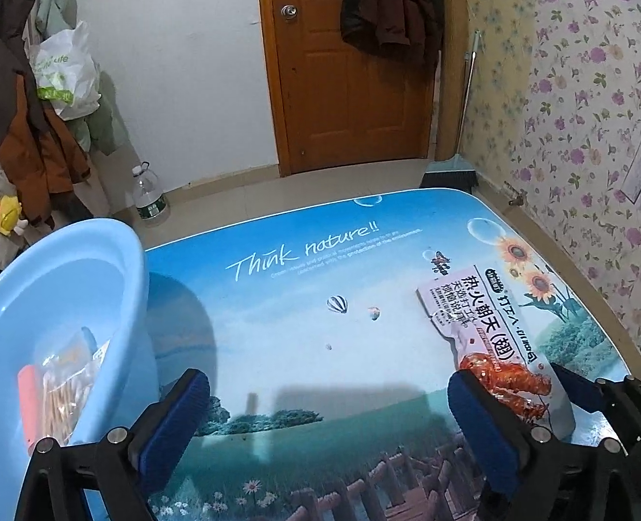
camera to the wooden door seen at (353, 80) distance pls Approx. 131.1 centimetres.
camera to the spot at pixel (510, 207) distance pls Approx. 119.8 centimetres.
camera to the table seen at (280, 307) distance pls Approx. 23.2 centimetres.
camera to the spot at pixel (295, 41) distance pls Approx. 111.8 centimetres.
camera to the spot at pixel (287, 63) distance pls Approx. 118.6 centimetres.
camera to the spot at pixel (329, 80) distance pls Approx. 129.1 centimetres.
